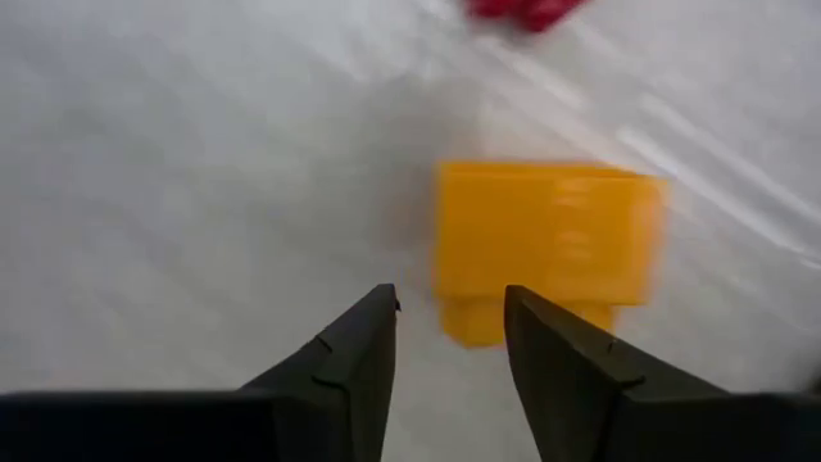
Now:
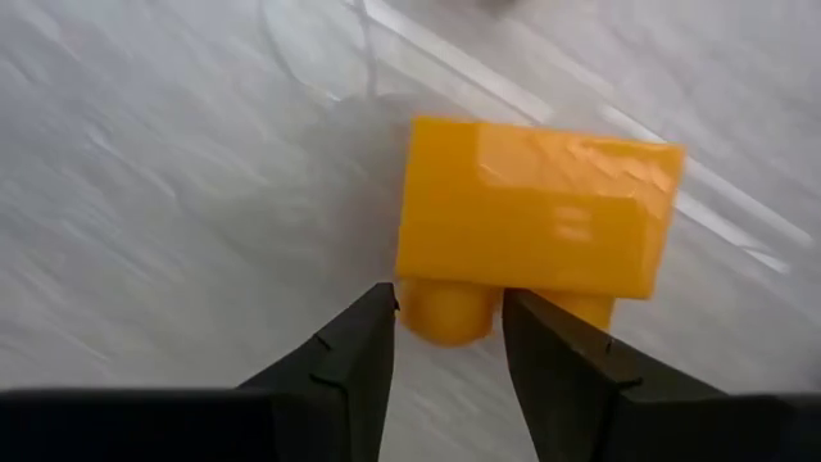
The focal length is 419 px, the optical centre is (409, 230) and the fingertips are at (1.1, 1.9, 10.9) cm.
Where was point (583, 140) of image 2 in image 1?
[583, 179]
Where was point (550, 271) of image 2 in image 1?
[557, 284]
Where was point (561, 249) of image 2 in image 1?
[566, 266]
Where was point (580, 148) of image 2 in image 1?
[581, 185]
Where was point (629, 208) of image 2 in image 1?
[623, 231]
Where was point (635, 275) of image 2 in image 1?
[630, 286]
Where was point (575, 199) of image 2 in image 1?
[576, 226]
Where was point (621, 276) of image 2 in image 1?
[617, 287]
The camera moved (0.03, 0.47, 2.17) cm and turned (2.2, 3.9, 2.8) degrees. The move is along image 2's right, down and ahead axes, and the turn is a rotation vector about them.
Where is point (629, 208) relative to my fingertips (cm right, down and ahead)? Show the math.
Same point in image 1: (623, 231)
Lens distortion: small
Without the rotation = (623, 231) rotated by (-2.2, -3.9, -2.8) degrees = (588, 237)
Shift in x = 588 − 629 = -41 px
Pixels from centre = 588 − 409 = 179 px
Depth = (focal length × move right − pixels from centre × move ahead) ÷ shift = (419 × 0.03 − 179 × 2.17) ÷ (-41) = (12.57 − 388.43) ÷ (-41) = -375.86 ÷ (-41) = 9.2 cm
Right of the camera = (x − centre x) × depth ÷ focal length = (629 − 409) × 9.2 ÷ 419 = 4.8 cm
Down from the camera = (y − centre y) × depth ÷ focal length = (208 − 230) × 9.2 ÷ 419 = -0.5 cm
Offset = (right, down, depth) − fingertips = (4.8, -0.5, 9.2) − (1.1, 1.9, 10.9) = (3.7, -2.4, -1.7) cm
Would closing now pinch that exact spot? no
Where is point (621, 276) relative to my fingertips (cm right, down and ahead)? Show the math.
Same point in image 1: (617, 287)
Lens distortion: small
Without the rotation = (617, 287) rotated by (-2.2, -3.9, -2.8) degrees = (586, 292)
Shift in x = 586 − 621 = -35 px
Pixels from centre = 586 − 409 = 177 px
Depth = (focal length × move right − pixels from centre × move ahead) ÷ shift = (419 × 0.03 − 177 × 2.17) ÷ (-35) = (12.57 − 384.09) ÷ (-35) = -371.52 ÷ (-35) = 10.6 cm
Right of the camera = (x − centre x) × depth ÷ focal length = (621 − 409) × 10.6 ÷ 419 = 5.4 cm
Down from the camera = (y − centre y) × depth ÷ focal length = (276 − 230) × 10.6 ÷ 419 = 1.2 cm
Offset = (right, down, depth) − fingertips = (5.4, 1.2, 10.6) − (1.1, 1.9, 10.9) = (4.3, -0.7, -0.3) cm
Would closing now pinch that exact spot? maybe
